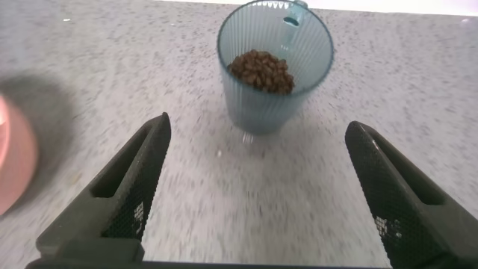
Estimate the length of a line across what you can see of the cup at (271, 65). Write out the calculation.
Actual size ≈ 8.0 cm
Opposite edges: (221, 74), (333, 55)
Size in pixels = √((333 − 221)² + (74 − 55)²) = 114 px
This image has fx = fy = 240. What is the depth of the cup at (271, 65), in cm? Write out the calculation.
Depth = focal length × actual size / size in pixels = 240 × 8.0 / 114 = 16.8 cm
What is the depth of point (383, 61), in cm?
29.8
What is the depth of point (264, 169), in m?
0.253
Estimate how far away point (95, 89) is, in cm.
27.3
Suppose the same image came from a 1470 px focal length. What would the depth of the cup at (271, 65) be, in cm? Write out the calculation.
Depth = focal length × actual size / size in pixels = 1470 × 8.0 / 114 = 103.2 cm
